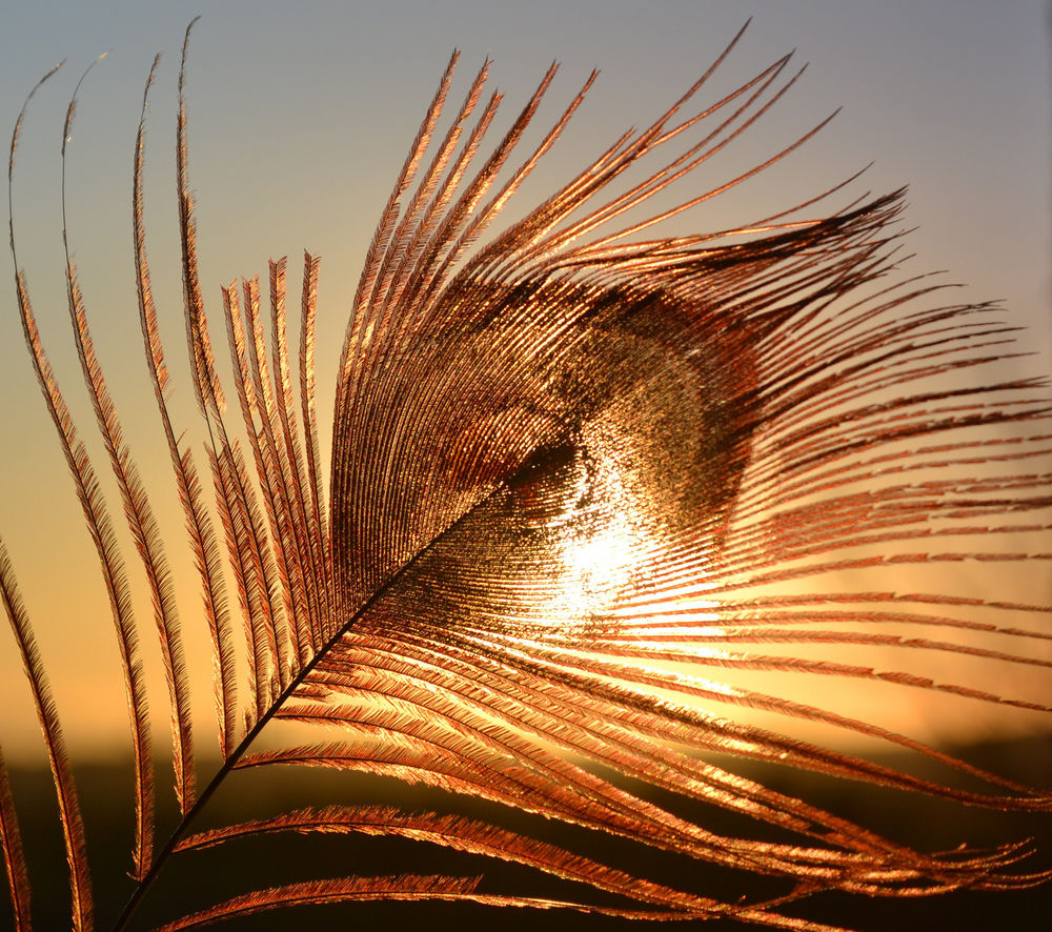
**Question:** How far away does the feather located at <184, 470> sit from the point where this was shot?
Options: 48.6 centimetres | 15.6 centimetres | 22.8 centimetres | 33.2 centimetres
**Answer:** 15.6 centimetres

